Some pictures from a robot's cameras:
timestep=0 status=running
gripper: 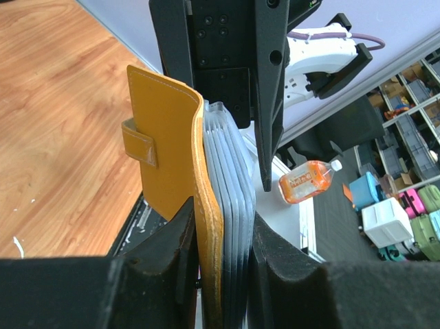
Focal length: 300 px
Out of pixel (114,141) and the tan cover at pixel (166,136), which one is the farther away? pixel (114,141)
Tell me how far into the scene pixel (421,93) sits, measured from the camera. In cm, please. 509.7
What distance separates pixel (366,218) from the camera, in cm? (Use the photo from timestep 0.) 372.5
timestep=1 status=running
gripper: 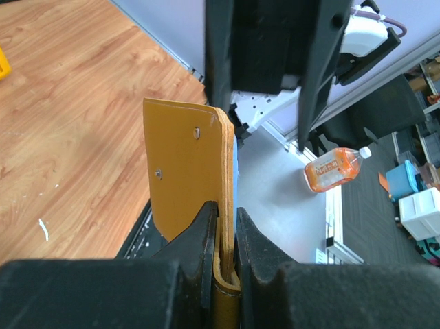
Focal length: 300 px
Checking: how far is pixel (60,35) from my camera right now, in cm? 59.9
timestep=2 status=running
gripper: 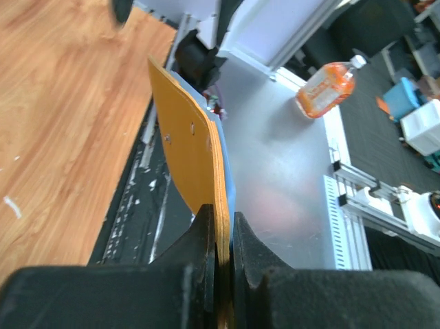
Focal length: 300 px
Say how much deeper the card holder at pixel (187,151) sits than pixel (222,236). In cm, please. 5.4
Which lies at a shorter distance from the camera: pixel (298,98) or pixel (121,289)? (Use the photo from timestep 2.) pixel (121,289)
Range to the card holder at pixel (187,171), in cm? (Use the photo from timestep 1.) 16.5
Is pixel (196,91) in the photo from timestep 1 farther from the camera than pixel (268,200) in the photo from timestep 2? Yes
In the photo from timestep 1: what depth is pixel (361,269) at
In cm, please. 3.3
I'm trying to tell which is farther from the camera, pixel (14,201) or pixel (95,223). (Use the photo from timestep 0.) pixel (95,223)
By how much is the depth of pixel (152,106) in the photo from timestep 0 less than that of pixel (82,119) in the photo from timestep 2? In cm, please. 31.9
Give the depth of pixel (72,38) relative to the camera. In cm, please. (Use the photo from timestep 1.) 61.4
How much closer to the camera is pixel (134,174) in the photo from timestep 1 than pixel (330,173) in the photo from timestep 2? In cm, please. 22.0
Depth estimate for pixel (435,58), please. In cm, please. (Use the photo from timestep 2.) 392.1
